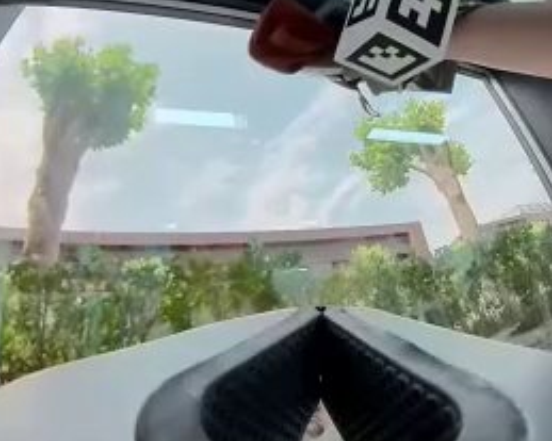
Question: Checking: how far is pixel (x=380, y=139) from pixel (x=329, y=156)? I need it in cm.
Answer: 9.0cm

Question: How far are pixel (x=510, y=167) and pixel (x=197, y=90) from each other? I need it in cm.
Answer: 52.8cm

Question: How far into the scene is pixel (x=380, y=139), counting from the camera? I need it in cm.
Answer: 42.5cm

Question: Pixel (x=288, y=64) is it farther from camera than pixel (x=103, y=20)?
Answer: No

